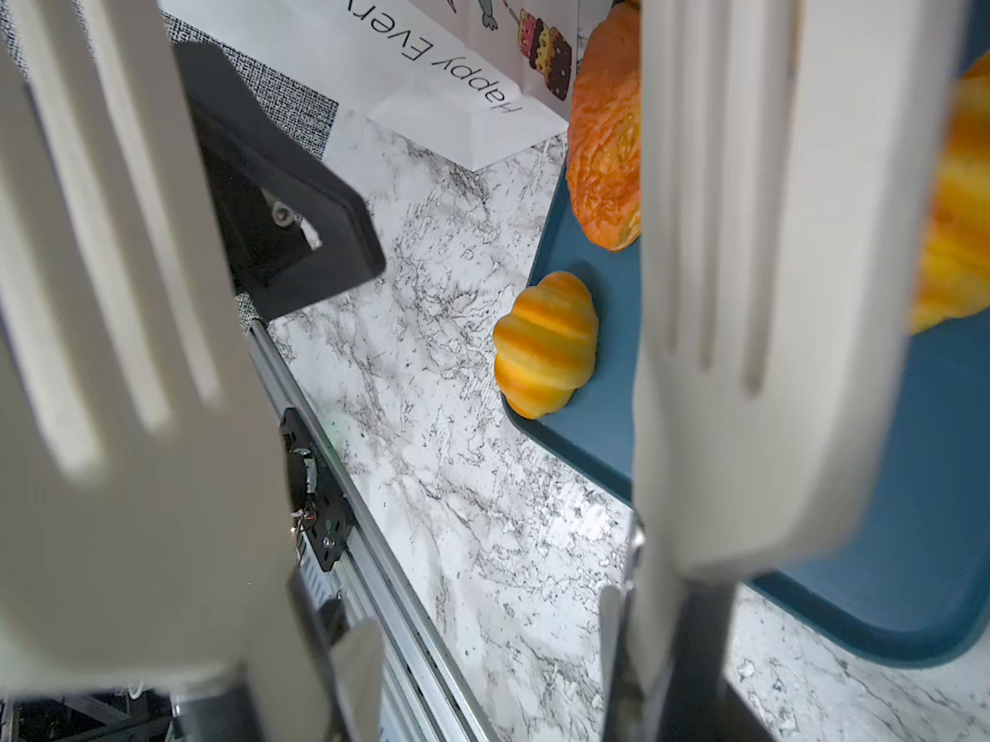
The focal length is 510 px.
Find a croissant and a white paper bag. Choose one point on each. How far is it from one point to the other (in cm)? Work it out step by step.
Croissant: pixel (546, 334), depth ≈ 31.5 cm
White paper bag: pixel (409, 4), depth ≈ 27.1 cm
Gap in the image plane ≈ 18.0 cm
Depth gap = 31.5 - 27.1 = 4.4 cm
Total distance = √(gap in the image plane² + depth gap²) = √(18.0² + 4.4²) = 18.5 cm
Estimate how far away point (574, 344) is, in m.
0.315
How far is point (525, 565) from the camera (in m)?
0.354
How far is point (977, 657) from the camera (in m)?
0.193
